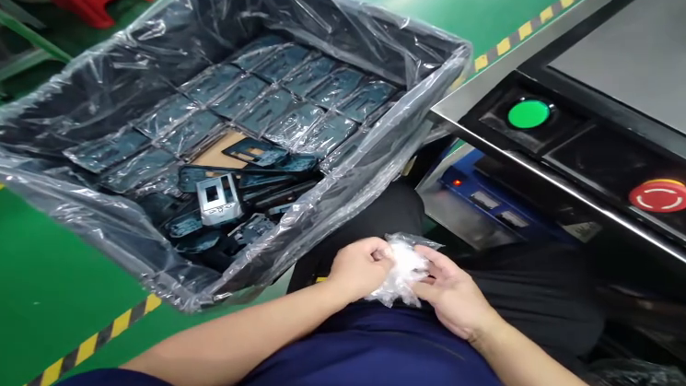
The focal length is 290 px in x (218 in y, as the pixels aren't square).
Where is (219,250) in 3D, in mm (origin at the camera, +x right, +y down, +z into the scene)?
(-208, 128, 486)

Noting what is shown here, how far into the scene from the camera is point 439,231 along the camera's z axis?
40.09 inches

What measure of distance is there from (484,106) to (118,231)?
50.9cm

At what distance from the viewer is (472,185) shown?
30.85 inches

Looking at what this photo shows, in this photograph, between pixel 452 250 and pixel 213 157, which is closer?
pixel 213 157

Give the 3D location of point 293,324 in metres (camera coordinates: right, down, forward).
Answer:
(-0.051, 0.180, 0.292)

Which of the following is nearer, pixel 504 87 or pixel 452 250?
pixel 504 87

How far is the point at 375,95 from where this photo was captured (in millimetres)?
599

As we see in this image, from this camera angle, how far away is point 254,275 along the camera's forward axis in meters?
0.38

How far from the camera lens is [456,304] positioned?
310mm

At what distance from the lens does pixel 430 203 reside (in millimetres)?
883

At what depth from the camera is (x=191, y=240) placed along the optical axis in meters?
0.48

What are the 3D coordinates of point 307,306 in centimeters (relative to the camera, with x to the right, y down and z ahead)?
(-3.9, 16.2, 30.7)

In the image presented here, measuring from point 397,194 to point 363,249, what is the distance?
16.7 centimetres

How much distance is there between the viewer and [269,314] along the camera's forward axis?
11.69 inches

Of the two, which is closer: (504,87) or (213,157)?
(504,87)

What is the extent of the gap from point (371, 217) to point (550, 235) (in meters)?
0.56

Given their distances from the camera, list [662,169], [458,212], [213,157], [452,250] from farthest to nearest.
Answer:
[452,250], [458,212], [213,157], [662,169]

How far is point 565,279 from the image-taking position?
42.6 centimetres

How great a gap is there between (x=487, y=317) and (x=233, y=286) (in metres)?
0.30

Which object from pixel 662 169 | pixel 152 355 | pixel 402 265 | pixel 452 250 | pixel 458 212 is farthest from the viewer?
pixel 452 250

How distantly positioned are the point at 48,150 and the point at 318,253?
54.4cm

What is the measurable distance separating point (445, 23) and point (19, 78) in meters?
2.04
